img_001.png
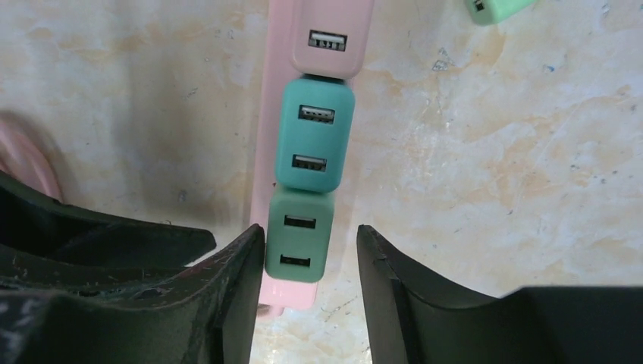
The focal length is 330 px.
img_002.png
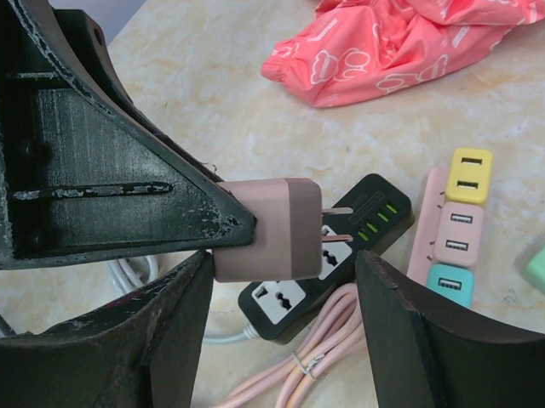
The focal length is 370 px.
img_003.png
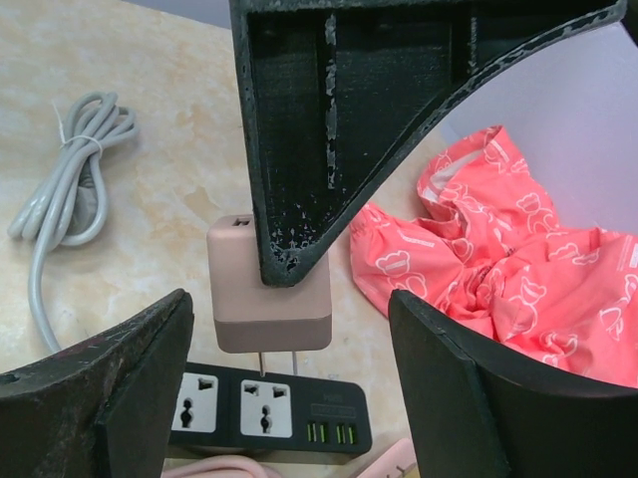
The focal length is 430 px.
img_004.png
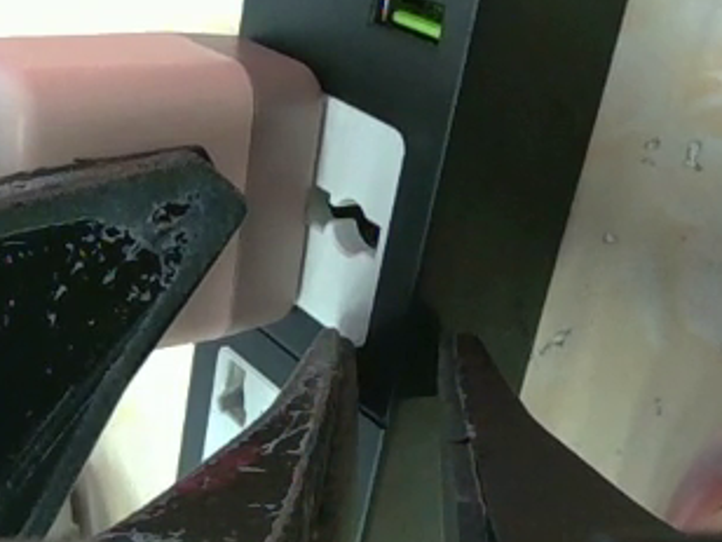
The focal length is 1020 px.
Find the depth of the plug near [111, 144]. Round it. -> ~0.12 metres
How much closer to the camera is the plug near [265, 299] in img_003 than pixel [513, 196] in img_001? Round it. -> 0.06 metres
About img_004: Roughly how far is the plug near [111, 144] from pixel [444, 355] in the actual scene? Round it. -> ~0.05 metres
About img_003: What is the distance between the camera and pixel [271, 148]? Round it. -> ~0.12 metres
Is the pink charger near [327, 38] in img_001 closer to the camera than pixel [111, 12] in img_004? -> yes
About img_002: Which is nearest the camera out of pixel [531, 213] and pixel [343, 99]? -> pixel [531, 213]
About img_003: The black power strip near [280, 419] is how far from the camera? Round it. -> ~0.27 metres
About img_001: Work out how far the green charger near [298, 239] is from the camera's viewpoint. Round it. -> ~0.13 metres
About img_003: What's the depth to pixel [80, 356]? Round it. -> ~0.09 metres
